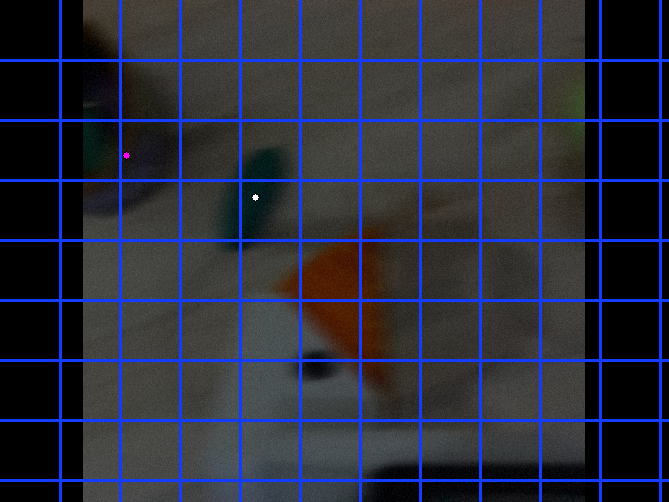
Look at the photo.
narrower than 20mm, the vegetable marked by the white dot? No.
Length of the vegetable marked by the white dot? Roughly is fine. 91mm.
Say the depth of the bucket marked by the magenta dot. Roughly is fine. 364mm.
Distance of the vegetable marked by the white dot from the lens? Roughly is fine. 406mm.
